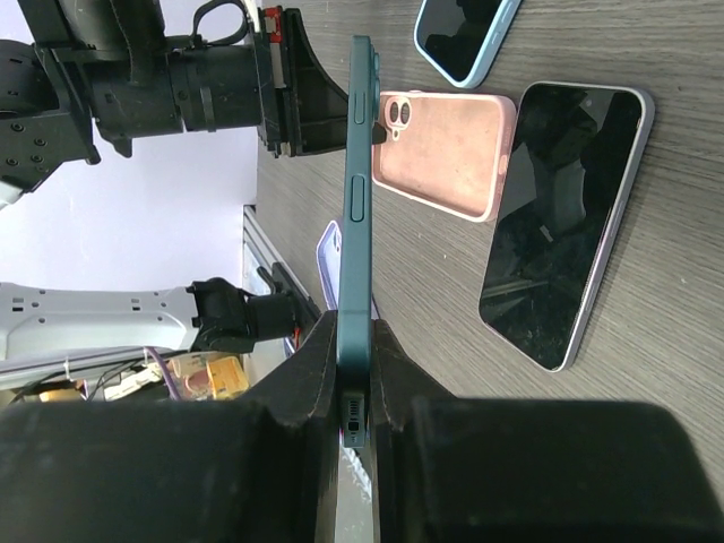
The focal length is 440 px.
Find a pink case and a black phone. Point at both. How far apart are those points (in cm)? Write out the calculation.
Pink case: pixel (447, 153), depth ≈ 31.0 cm
Black phone: pixel (560, 226), depth ≈ 22.6 cm
Difference in the image plane ≈ 7.3 cm
Depth difference = 31.0 - 22.6 = 8.4 cm
Distance = √(difference in the image plane² + depth difference²) = √(7.3² + 8.4²) = 11.1 cm
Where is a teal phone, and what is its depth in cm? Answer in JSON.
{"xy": [360, 204], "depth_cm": 12.0}
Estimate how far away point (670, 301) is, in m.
0.190
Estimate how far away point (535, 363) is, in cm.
26.0
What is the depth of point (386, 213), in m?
0.392
